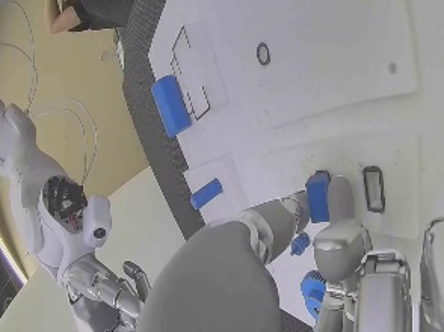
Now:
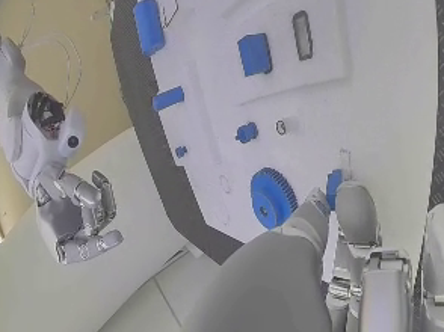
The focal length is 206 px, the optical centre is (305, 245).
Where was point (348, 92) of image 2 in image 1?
[415, 244]
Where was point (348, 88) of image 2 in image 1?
[416, 241]
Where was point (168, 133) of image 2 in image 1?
[201, 209]
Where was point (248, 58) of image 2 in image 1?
[313, 205]
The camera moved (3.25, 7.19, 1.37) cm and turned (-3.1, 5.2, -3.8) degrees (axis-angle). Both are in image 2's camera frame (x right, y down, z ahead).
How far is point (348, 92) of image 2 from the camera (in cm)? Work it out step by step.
In image 1: (415, 244)
Lens distortion: too large to triangulate
Depth ≈ 11.1 cm
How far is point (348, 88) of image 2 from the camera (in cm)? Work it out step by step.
In image 1: (416, 241)
Lens distortion: too large to triangulate
Depth ≈ 10.9 cm
